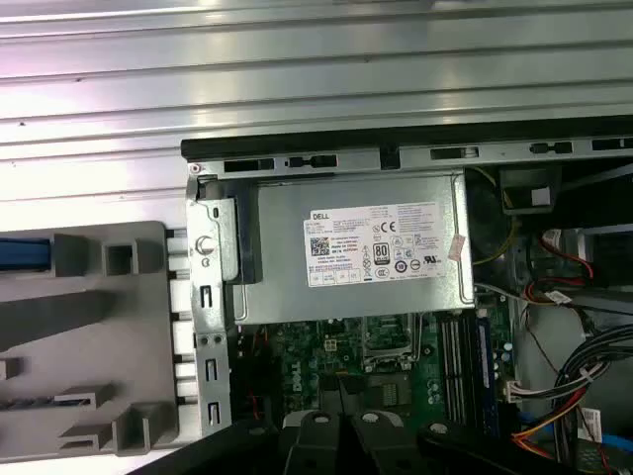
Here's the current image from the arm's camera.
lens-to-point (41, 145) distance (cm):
37.8
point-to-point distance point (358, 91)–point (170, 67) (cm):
18.7
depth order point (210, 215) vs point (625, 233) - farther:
point (625, 233)
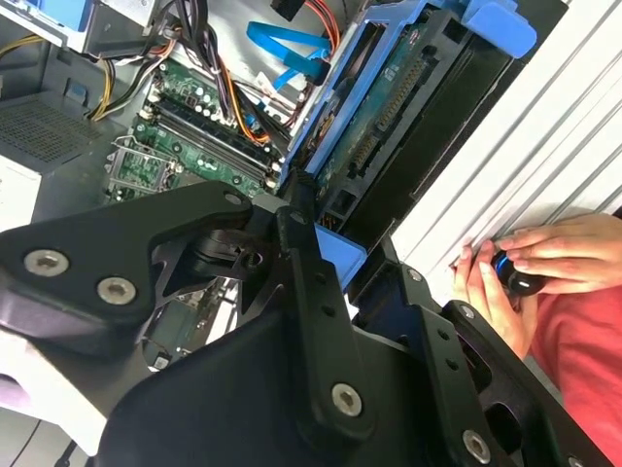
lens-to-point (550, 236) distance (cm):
43.8
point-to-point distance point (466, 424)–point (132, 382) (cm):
5.9
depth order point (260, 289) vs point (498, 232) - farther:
point (498, 232)
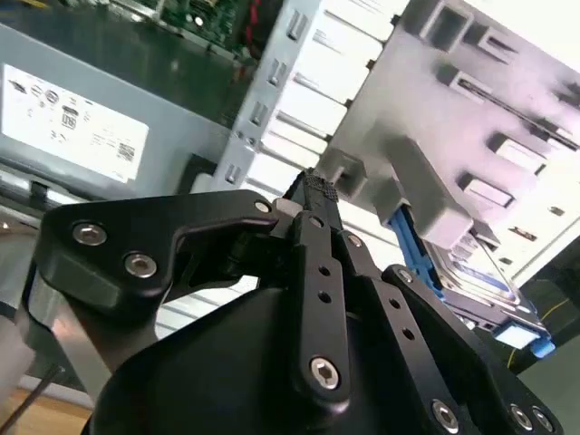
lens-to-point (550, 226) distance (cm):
40.9
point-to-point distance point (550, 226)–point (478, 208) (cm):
9.9
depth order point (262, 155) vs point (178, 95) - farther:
point (262, 155)
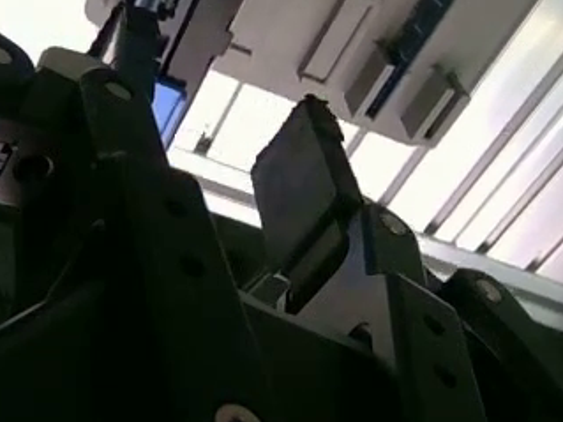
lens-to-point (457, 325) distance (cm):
10.2
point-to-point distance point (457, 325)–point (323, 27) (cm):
28.0
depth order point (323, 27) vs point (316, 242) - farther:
point (323, 27)
